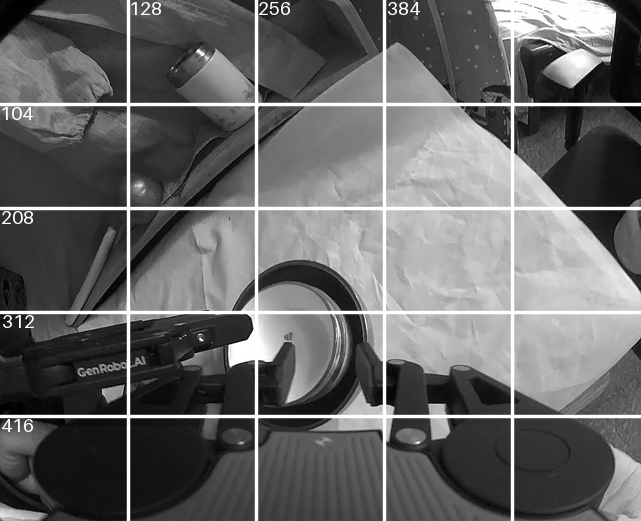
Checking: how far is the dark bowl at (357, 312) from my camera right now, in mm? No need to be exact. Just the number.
188
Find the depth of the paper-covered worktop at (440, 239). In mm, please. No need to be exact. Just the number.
219
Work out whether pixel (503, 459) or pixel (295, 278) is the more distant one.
pixel (295, 278)
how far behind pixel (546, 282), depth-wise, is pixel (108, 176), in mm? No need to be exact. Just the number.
150
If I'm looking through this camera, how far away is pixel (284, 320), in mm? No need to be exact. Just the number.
215
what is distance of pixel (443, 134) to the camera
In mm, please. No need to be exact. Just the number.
248
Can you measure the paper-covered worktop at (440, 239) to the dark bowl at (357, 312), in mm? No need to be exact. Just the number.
93
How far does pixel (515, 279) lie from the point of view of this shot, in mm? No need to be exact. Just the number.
180
